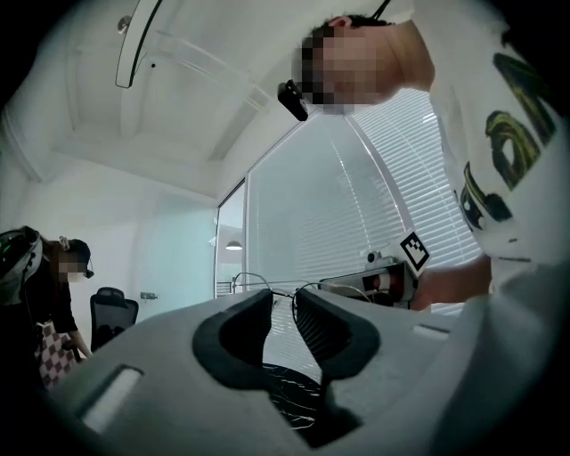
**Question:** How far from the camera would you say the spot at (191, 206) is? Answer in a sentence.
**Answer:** From the viewpoint of this photo, the spot at (191, 206) is 70 inches away.

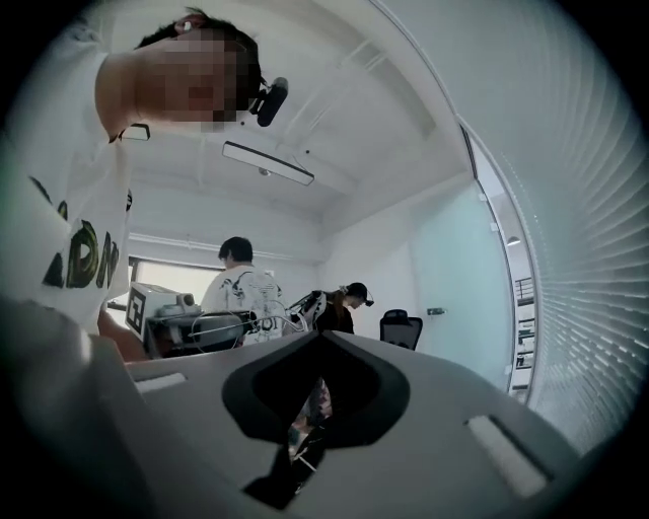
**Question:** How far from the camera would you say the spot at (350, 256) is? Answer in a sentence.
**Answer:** From the viewpoint of this photo, the spot at (350, 256) is 110 inches away.

